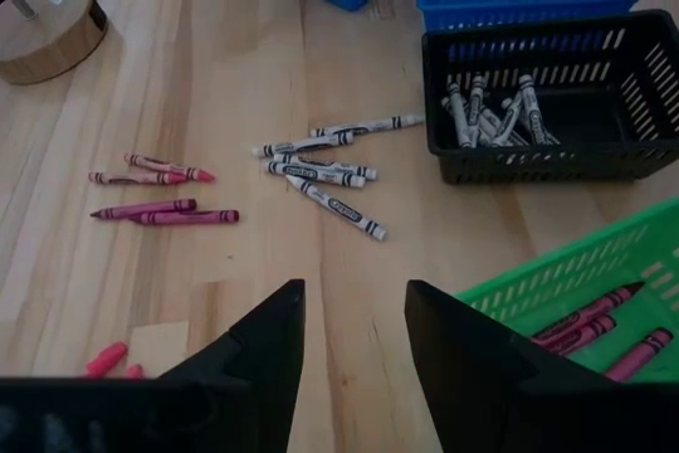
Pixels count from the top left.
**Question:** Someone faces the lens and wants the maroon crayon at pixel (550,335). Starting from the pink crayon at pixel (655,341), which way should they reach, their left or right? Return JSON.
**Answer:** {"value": "right"}

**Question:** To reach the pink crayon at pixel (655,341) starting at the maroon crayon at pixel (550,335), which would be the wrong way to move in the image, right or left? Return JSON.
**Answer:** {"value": "left"}

